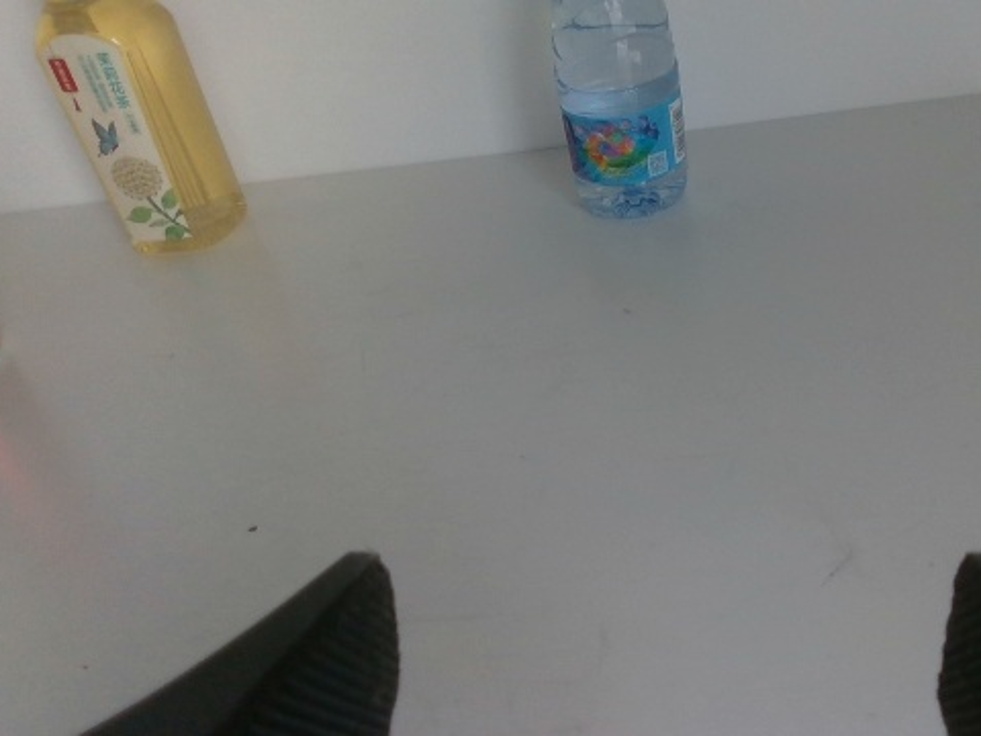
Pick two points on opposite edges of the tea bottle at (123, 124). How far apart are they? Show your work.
Real size: about 7.1 cm
Opposite edges: (81, 141), (202, 93)
Size in the image = sqrt((202 - 81)^2 + (141 - 93)^2) = 130 px
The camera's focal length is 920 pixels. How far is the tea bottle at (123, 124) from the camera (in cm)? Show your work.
Distance from the camera = focal length * real size / size in the image = 920 * 7.1 / 130 = 50.2 cm
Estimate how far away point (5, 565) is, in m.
0.348
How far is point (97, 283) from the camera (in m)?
0.536
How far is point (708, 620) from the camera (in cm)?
28.8
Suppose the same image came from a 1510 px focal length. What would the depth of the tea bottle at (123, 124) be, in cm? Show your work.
Distance from the camera = focal length * real size / size in the image = 1510 * 7.1 / 130 = 82.5 cm
